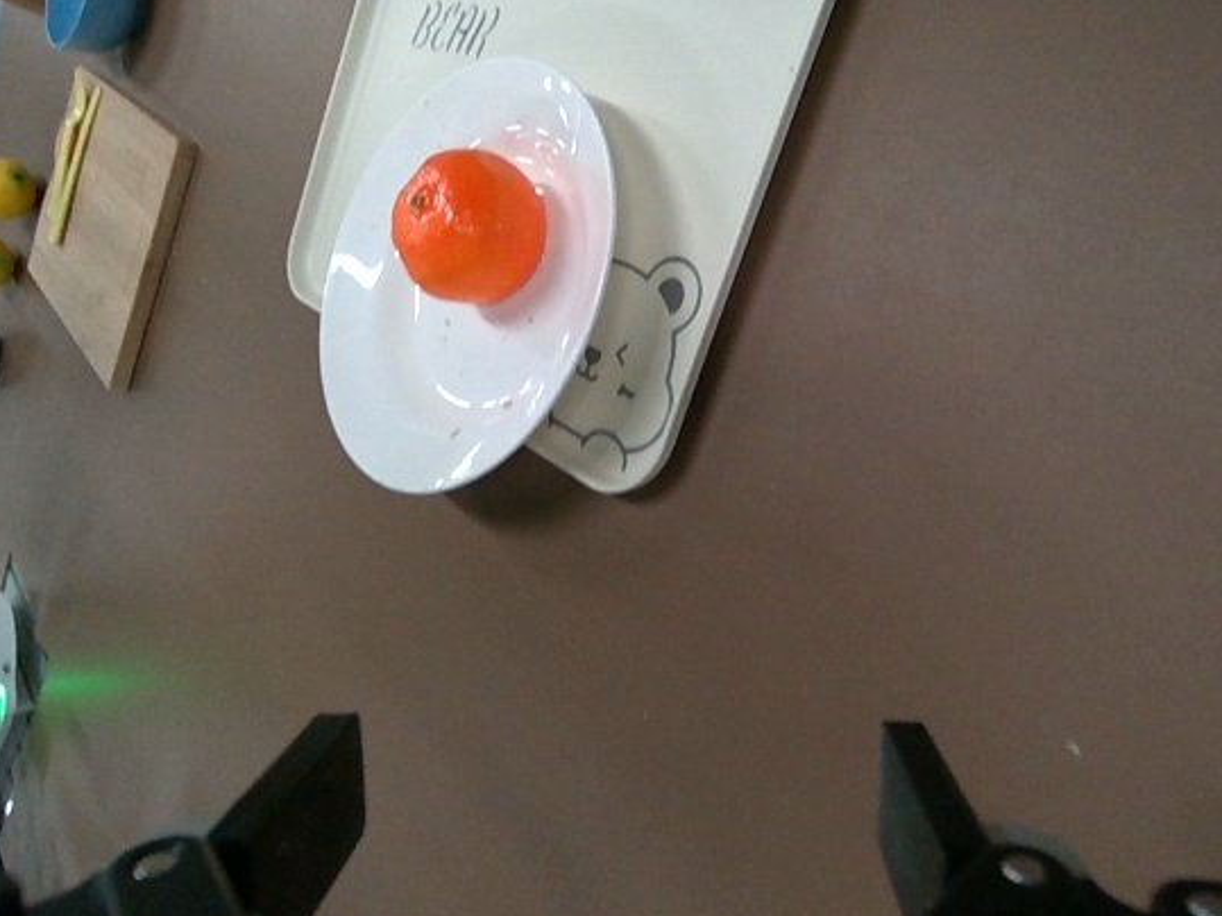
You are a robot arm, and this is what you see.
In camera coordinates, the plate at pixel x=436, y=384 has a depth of 48.4 cm.
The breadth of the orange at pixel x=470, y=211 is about 7.3 cm.
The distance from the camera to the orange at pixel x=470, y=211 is 41.2 cm.
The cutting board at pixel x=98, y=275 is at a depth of 84.5 cm.
